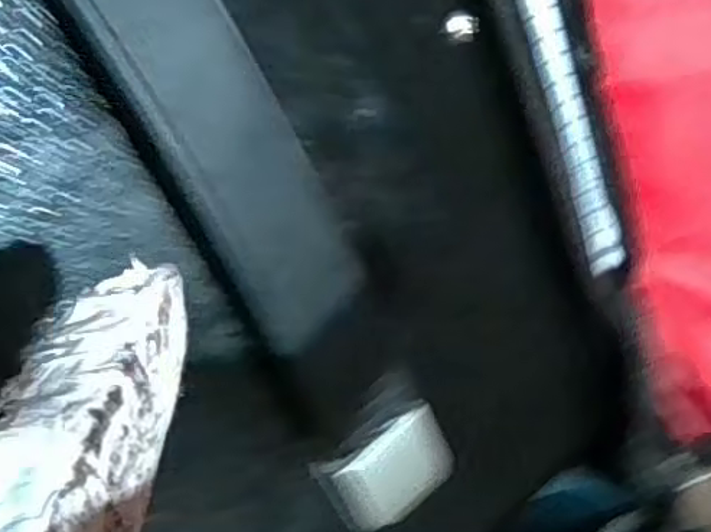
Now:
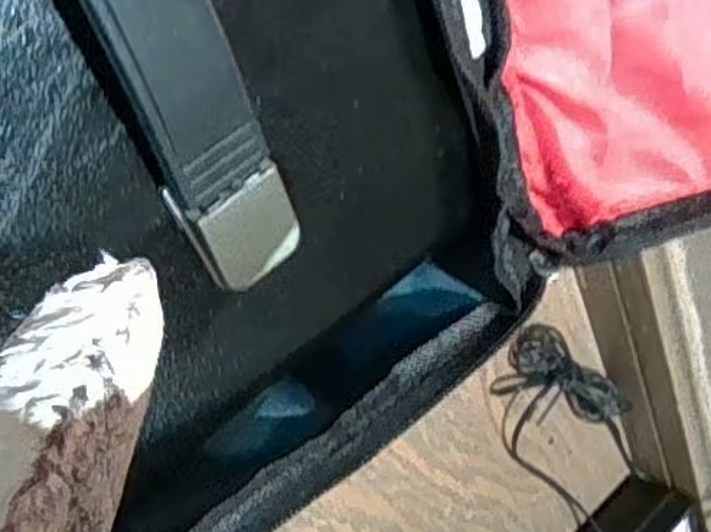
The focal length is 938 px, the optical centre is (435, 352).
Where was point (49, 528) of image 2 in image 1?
on the gripper
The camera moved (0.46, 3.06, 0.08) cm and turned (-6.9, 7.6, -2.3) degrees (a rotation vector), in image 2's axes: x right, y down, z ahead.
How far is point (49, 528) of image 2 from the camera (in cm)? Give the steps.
Match in image 1: it moves with the camera, so can't triangulate
Depth by eye ≈ 8.4 cm
